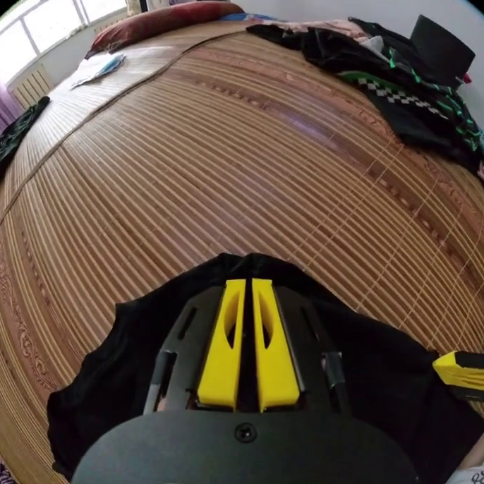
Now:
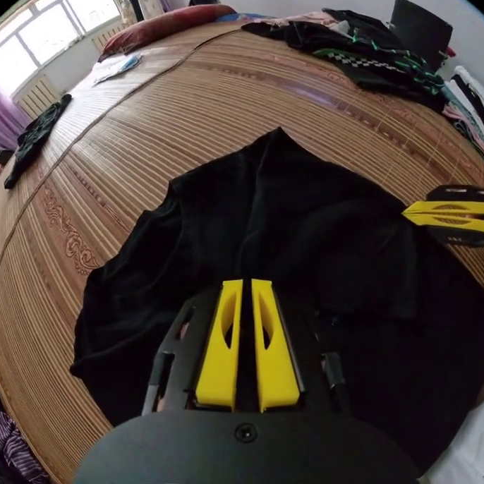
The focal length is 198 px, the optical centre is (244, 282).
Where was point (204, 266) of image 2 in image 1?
hidden
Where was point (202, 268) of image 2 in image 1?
hidden
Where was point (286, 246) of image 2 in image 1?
hidden
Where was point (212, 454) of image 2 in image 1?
on the gripper
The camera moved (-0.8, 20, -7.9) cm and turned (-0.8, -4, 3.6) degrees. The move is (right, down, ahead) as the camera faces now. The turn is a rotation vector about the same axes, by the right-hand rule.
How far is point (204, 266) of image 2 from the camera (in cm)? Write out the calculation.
Same point in image 1: hidden, so can't triangulate
Depth by eye ≈ 26.0 cm
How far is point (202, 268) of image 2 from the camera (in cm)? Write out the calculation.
Same point in image 1: hidden, so can't triangulate
Depth by eye ≈ 25.9 cm
